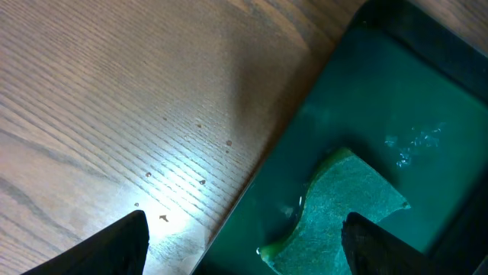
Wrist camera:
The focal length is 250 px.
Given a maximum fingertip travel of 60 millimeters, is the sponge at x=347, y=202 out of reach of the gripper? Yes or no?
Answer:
Yes.
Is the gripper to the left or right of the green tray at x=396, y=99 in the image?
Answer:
Left.
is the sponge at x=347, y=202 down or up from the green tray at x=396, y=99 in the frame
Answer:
Down.
